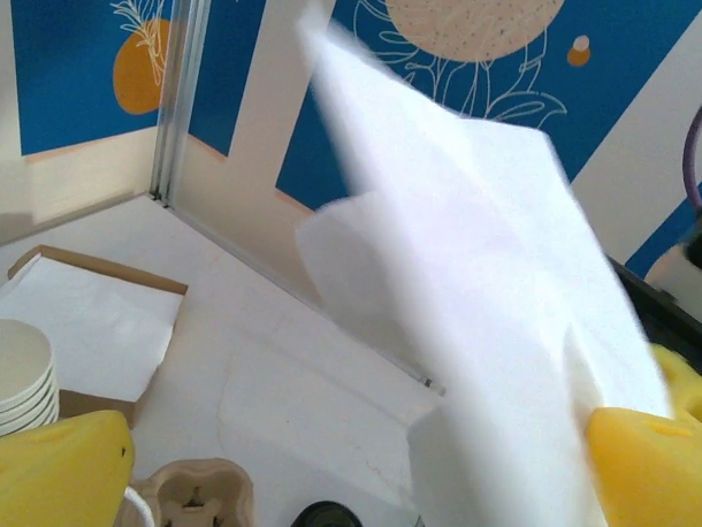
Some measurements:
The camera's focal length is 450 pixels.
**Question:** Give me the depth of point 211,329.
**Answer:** The camera is 68.8 cm from point 211,329.

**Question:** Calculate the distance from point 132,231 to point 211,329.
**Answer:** About 25.1 cm apart.

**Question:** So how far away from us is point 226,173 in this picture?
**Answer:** It's about 86.2 cm away.

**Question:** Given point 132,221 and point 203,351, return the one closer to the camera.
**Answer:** Point 203,351, I think.

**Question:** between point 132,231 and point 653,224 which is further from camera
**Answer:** Point 132,231 lies farther out.

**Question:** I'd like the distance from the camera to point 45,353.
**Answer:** The depth is 36.5 cm.

